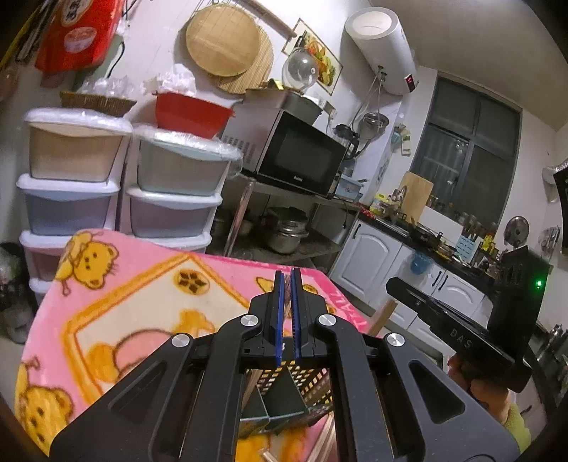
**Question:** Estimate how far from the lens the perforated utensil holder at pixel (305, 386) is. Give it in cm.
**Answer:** 27.5 centimeters, roughly.

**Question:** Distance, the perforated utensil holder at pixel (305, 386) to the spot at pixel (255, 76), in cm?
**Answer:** That's roughly 117.1 centimeters.

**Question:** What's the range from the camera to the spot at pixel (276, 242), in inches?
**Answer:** The camera is 44.5 inches from the spot at pixel (276, 242).

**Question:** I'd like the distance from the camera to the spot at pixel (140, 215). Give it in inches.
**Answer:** Close to 22.3 inches.

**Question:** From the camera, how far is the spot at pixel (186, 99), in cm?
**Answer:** Somewhere near 49.9 centimeters.

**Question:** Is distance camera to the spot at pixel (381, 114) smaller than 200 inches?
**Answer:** Yes.

